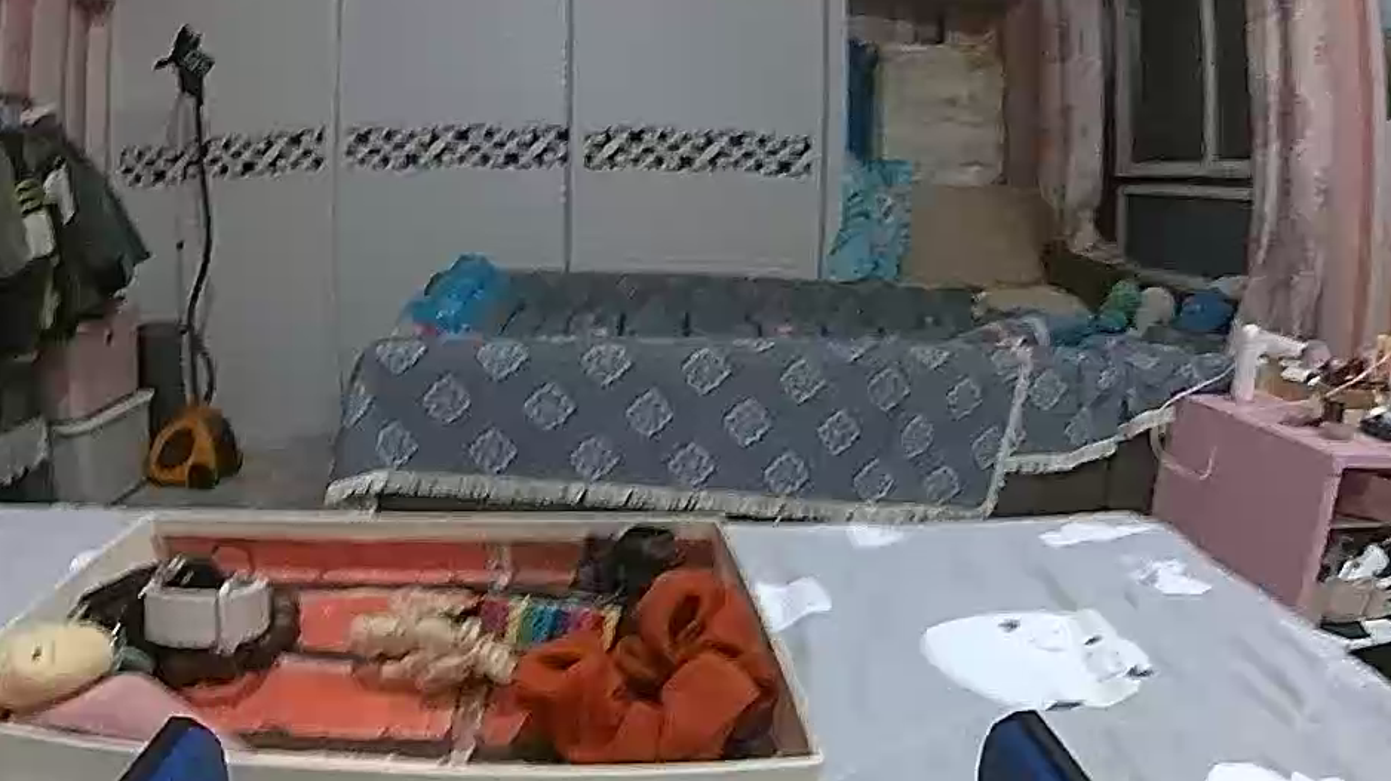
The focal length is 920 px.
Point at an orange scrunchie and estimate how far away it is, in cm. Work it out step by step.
Position in the image: (688, 673)
Endpoints: (554, 746), (758, 625)
Size in the image = √((758 - 554)² + (746 - 625)²) = 237 px
Physical size ≈ 8.7 cm
Distance = focal length · physical size / size in the image = 920 · 8.7 / 237 = 33.8 cm
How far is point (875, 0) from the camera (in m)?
3.431
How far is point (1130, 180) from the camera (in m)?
3.039
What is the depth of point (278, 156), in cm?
335.0
